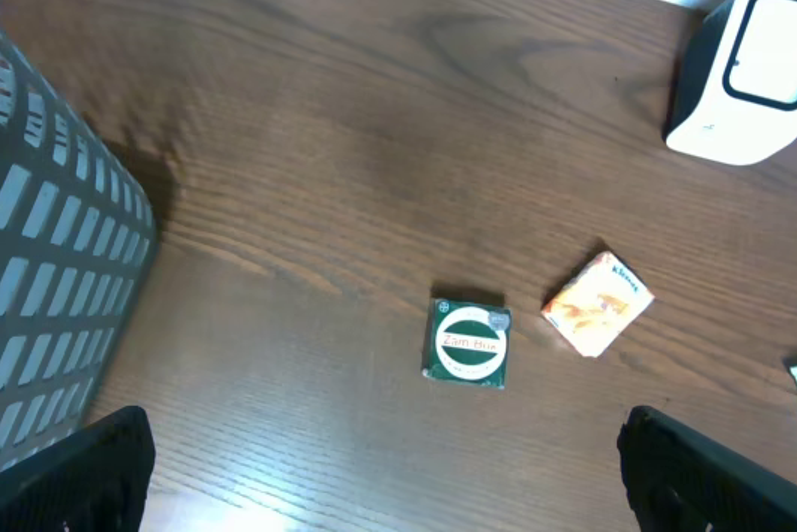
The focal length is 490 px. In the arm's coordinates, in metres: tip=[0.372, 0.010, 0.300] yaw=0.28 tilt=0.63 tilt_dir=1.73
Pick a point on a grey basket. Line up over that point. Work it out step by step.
Grey basket: pixel (26, 224)
Where the gripper would land: (346, 367)
Offset right in the picture ≈ -0.141 m
Offset up in the picture ≈ 0.067 m
Picture right, in the arm's axes = (cos(yaw), sin(yaw)) = (cos(0.28), sin(0.28)) = (0.961, 0.276)
Picture up, in the arm's axes = (-sin(yaw), cos(yaw)) = (-0.276, 0.961)
Move = offset right * picture right + offset up * picture up = -0.141 * (0.961, 0.276) + 0.067 * (-0.276, 0.961) = (-0.154, 0.025) m
New position = tip + move = (0.372, 0.010) + (-0.154, 0.025) = (0.218, 0.035) m
Length of the move = sqrt((-0.154)^2 + 0.025^2) = 0.156 m
Lined up before the move (within 0.02 m)? 0.156 >= 0.02, so no
